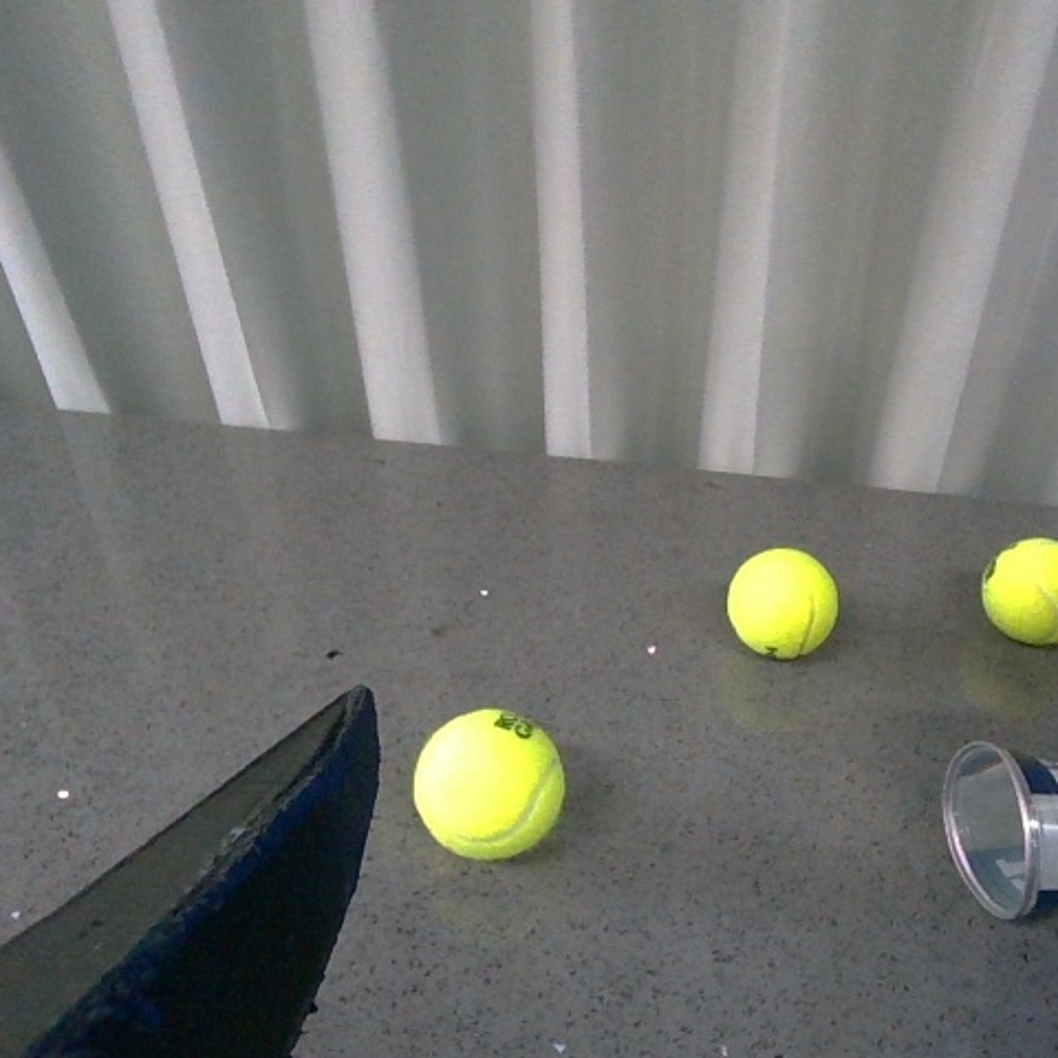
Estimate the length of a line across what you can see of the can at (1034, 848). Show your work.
Real size: about 6.7 cm
Opposite edges: (1013, 753), (1048, 907)
Apparent size = sqrt((1048 - 1013)^2 + (907 - 753)^2) = 158 px
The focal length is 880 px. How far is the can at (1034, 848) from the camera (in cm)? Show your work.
Depth = focal length * real size / apparent size = 880 * 6.7 / 158 = 37.3 cm
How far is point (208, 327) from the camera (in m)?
0.74
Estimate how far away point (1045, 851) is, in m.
0.37
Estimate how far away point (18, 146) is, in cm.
67.1
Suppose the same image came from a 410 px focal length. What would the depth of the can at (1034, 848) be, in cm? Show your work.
Depth = focal length * real size / apparent size = 410 * 6.7 / 158 = 17.4 cm
